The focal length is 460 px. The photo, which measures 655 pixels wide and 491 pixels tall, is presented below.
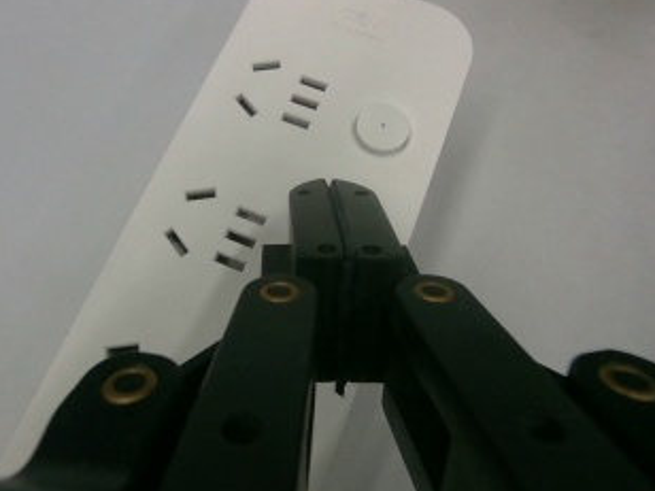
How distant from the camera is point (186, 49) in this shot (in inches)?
6.55

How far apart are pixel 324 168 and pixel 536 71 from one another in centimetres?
10.1

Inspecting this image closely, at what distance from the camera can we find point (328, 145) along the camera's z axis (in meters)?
0.124

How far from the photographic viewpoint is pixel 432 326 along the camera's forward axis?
68mm

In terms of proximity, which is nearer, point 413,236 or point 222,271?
point 222,271

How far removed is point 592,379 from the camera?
6.2 cm

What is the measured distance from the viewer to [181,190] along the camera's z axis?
118mm

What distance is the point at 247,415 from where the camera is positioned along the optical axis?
0.053 meters

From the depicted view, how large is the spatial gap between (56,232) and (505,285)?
0.473ft

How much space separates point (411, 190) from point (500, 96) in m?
0.072

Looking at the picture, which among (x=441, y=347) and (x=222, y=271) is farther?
(x=222, y=271)

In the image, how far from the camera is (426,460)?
68mm

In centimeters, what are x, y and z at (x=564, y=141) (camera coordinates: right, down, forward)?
(8.2, -3.6, 16.5)

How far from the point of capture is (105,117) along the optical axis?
0.156m

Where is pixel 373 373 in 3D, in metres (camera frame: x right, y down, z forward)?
(0.008, 0.023, 0.084)

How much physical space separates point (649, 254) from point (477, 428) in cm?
13.5

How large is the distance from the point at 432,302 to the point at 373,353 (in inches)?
0.65

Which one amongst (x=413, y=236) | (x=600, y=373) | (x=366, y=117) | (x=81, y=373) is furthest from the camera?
(x=413, y=236)

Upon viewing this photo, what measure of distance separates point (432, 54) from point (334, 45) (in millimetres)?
28

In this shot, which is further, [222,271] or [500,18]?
[500,18]

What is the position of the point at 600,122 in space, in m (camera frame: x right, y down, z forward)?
(0.096, -0.043, 0.168)

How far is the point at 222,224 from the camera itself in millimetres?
116

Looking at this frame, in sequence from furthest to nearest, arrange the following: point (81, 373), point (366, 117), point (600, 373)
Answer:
1. point (366, 117)
2. point (81, 373)
3. point (600, 373)
